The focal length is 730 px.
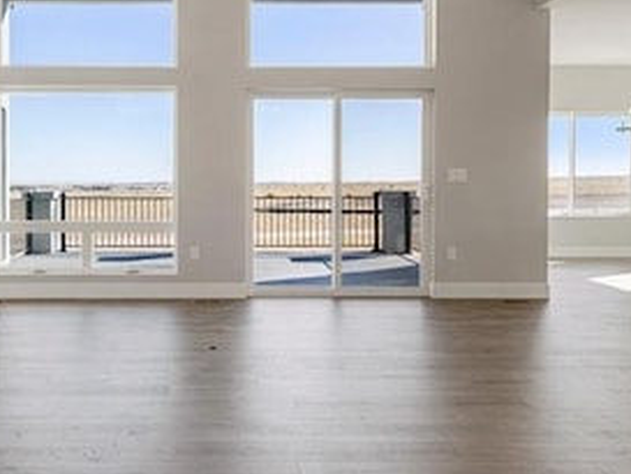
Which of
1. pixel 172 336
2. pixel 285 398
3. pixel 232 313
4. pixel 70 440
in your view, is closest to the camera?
pixel 70 440

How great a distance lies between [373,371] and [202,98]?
3.39 metres

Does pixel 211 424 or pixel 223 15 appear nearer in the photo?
pixel 211 424

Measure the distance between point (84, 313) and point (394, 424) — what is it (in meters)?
3.40

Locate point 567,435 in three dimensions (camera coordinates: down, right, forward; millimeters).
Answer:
(849, 1068, 3357)

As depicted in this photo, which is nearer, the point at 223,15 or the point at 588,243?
the point at 223,15

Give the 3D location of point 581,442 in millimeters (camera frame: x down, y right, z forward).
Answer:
(856, 1097, 3276)

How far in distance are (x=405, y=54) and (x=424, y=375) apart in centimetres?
379

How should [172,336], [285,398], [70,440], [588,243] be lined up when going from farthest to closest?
[588,243]
[172,336]
[285,398]
[70,440]

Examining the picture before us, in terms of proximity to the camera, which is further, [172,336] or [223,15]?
[223,15]

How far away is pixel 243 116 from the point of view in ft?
22.1

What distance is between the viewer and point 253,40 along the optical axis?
268 inches

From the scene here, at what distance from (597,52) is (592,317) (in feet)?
15.9

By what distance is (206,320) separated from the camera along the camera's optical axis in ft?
18.8

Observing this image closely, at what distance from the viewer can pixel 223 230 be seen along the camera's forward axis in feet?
22.2

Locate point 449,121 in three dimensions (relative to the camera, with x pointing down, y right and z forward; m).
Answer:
(-1.10, 1.23, 7.00)

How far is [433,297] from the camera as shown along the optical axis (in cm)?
705

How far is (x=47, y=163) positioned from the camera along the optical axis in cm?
671

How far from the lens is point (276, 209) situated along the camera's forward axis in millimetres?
7103

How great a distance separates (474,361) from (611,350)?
3.36ft

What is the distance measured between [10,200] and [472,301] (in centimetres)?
443

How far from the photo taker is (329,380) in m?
4.12

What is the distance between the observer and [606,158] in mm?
10983
